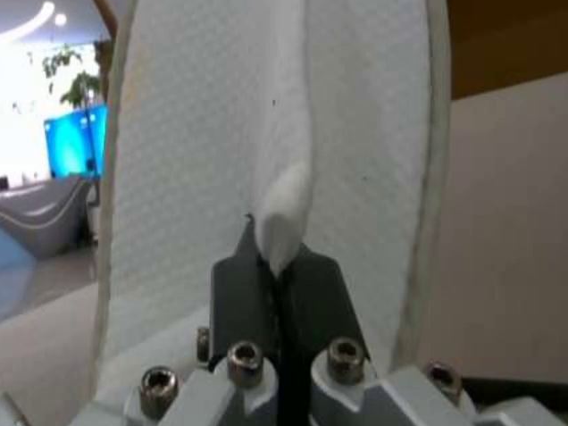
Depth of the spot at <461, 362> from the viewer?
111.4 centimeters
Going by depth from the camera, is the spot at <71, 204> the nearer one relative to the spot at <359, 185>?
No
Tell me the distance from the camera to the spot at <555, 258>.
102.3 centimeters
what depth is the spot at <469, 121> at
106.9 centimeters
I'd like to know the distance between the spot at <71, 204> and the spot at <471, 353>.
506.2 centimeters
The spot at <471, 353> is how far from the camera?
111.5 centimeters
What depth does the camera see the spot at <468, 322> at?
111.2 centimeters
